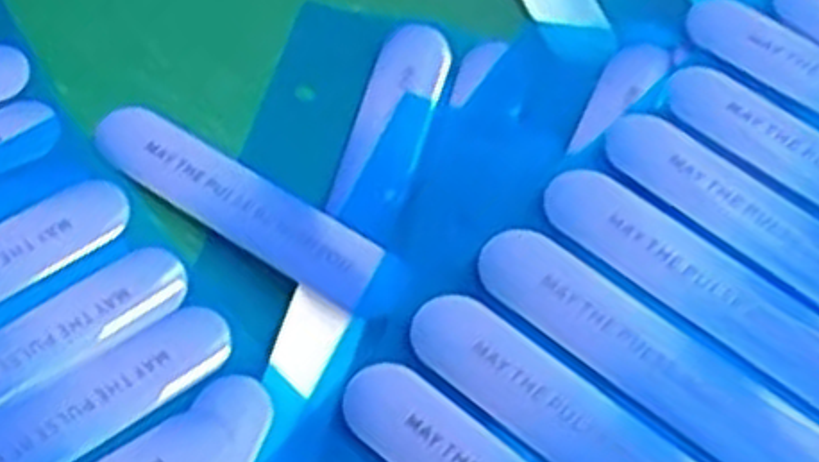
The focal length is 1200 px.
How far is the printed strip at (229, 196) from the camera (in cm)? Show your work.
Opposite edges: (100, 123), (386, 293)
True span ≈ 4.4 cm
Span in the image = sqrt((386 - 100)^2 + (293 - 123)^2) = 333 px
Distance = focal length * true span / span in the image = 1200 * 4.4 / 333 = 15.9 cm
